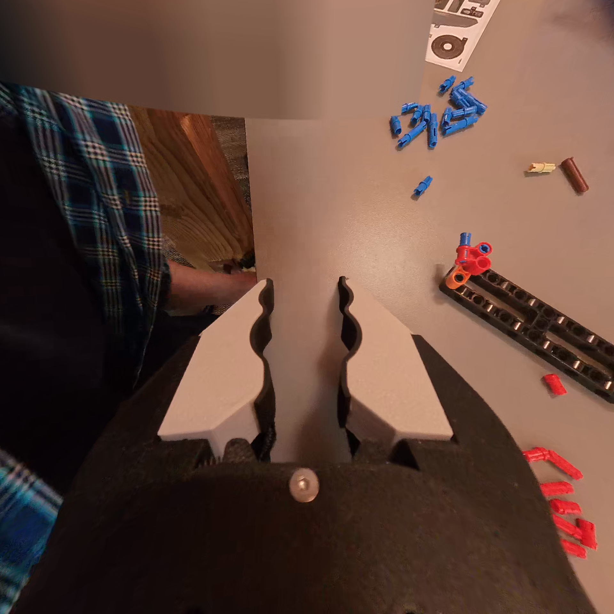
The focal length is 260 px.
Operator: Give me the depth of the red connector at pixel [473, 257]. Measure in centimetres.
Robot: around 13.4 cm
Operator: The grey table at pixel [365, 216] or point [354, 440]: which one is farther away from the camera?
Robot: the grey table at pixel [365, 216]
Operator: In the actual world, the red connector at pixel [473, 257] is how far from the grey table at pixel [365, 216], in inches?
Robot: around 2.6 in
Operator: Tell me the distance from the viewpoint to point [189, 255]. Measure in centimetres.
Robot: around 71.6 cm
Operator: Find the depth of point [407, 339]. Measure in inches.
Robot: around 3.6 in
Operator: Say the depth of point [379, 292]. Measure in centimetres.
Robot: around 15.3 cm
